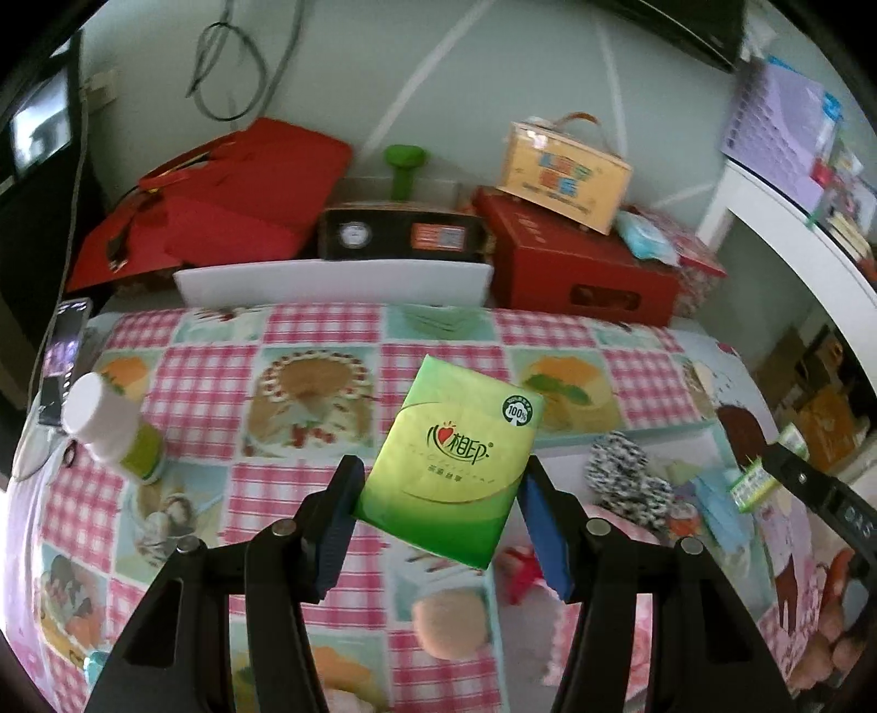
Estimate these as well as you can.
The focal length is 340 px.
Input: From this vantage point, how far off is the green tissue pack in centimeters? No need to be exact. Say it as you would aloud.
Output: Ten centimetres.
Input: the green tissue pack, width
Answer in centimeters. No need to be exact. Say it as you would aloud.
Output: Four centimetres.
